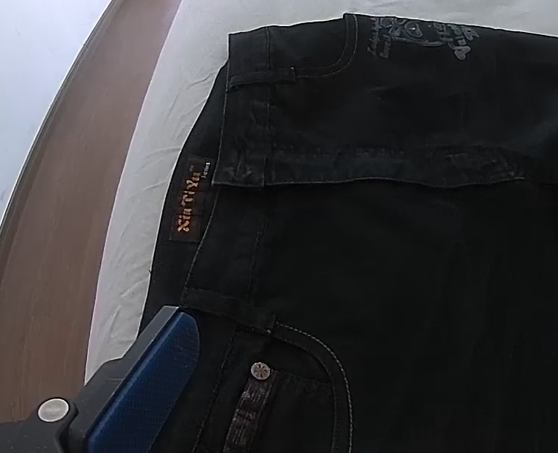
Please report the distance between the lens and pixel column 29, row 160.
About 1507mm from the camera.

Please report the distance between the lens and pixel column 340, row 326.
About 230mm from the camera.

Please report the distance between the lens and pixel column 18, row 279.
About 1284mm from the camera.

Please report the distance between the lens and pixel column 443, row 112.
About 310mm from the camera.

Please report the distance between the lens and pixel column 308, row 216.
About 273mm from the camera.

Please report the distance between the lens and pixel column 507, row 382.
About 203mm from the camera.

